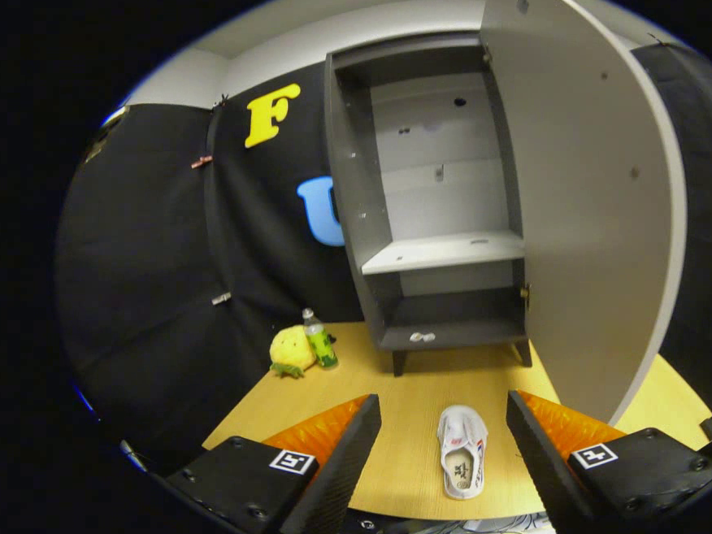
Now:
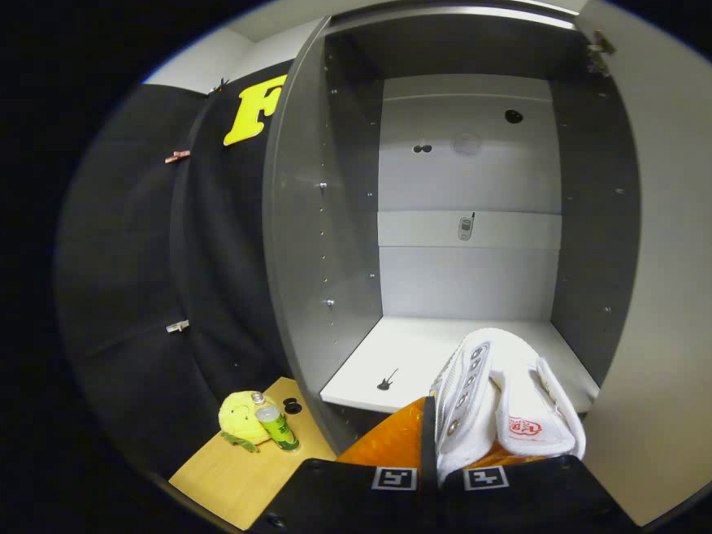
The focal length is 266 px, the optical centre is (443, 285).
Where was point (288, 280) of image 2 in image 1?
[347, 200]
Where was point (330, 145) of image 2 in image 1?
[351, 135]
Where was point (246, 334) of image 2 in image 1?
[285, 286]
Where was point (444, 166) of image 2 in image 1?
[419, 139]
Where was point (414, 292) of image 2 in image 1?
[412, 219]
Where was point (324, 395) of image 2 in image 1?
[368, 266]
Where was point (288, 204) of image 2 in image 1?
[342, 165]
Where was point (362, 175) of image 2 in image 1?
[368, 150]
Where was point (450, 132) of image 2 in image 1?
[420, 117]
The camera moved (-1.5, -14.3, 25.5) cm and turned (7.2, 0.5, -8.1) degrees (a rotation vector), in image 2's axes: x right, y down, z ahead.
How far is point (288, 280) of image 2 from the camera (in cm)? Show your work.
Match in image 1: (347, 200)
Lens distortion: too large to triangulate
Depth ≈ 22.5 cm
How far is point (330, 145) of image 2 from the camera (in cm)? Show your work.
Match in image 1: (351, 135)
Lens distortion: too large to triangulate
Depth ≈ 27.0 cm
